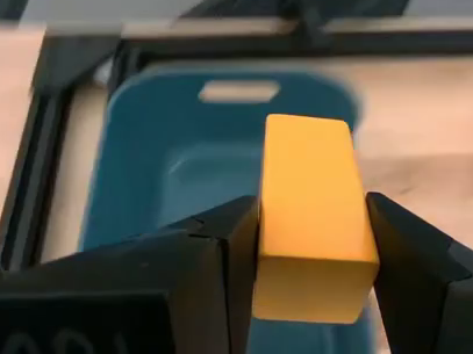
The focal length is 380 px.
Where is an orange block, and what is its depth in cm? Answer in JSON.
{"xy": [310, 215], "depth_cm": 9.7}
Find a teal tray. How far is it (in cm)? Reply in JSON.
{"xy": [166, 168], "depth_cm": 27.0}
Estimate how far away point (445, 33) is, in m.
0.340
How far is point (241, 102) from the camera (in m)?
0.252
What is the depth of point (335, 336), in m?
0.225
